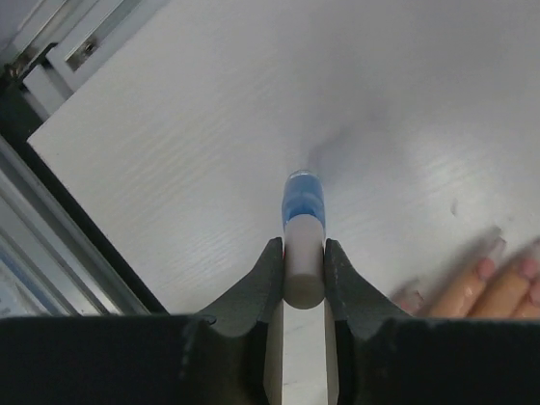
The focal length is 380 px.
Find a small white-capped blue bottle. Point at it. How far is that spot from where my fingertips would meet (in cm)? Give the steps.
Where the fingertips would meet: at (306, 247), depth ≈ 14.9 cm
Small white-capped blue bottle: at (303, 209), depth ≈ 16.8 cm
Ahead = object depth − fingertip depth = 16.8 − 14.9 = 1.9 cm
Right of the fingertips ≈ -0.2 cm
Down from the fingertips ≈ -1.4 cm
Straight-line distance = √(ahead² + right² + down²) = √(1.9² + (-0.2)² + (-1.4)²) = 2.4 cm
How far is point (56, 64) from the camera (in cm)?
24.6
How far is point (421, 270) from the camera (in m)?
0.222
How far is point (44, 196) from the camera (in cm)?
28.3
